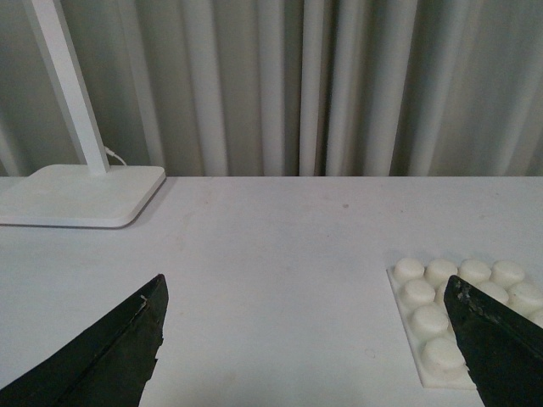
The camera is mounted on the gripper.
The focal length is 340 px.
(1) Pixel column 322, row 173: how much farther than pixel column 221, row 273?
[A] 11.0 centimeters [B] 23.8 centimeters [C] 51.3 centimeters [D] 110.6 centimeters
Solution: B
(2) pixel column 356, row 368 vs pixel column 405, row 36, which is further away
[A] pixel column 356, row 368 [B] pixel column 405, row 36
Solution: B
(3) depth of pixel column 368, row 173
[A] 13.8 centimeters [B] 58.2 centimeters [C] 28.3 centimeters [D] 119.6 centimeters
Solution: B
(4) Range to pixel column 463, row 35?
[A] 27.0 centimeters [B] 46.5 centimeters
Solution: B
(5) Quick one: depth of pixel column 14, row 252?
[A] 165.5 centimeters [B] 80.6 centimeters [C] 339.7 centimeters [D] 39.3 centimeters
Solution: D
